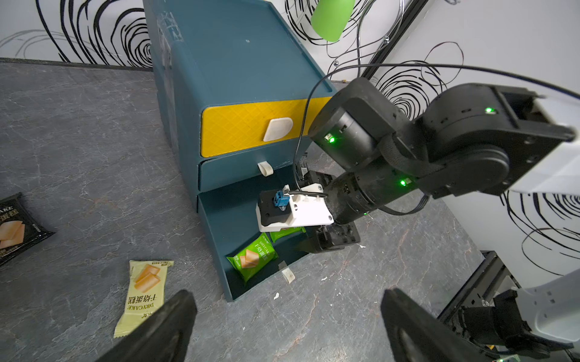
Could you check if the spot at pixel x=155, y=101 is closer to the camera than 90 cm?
yep
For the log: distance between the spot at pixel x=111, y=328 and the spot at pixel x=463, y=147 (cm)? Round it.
Just about 41 cm.
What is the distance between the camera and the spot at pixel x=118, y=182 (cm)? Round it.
Depth: 33 cm.
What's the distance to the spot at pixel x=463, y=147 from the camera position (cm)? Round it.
Roughly 16 cm from the viewpoint.
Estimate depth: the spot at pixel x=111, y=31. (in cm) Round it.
The camera is 41 cm from the spot at pixel x=111, y=31.
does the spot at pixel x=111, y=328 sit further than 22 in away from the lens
nope
